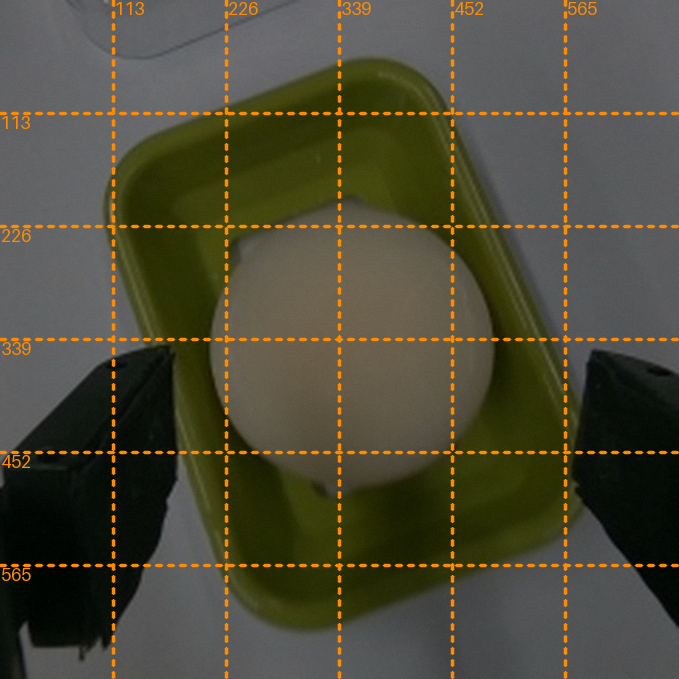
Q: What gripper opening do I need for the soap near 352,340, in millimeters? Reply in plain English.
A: About 65 millimetres, judging by the image.
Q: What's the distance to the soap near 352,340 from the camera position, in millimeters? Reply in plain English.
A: Depth: 138 millimetres.
